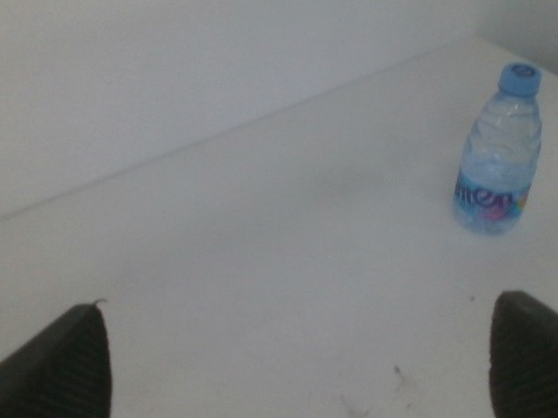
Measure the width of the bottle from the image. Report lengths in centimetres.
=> 5.9 cm
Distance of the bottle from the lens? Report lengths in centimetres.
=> 52.9 cm
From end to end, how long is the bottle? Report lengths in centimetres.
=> 16.0 cm
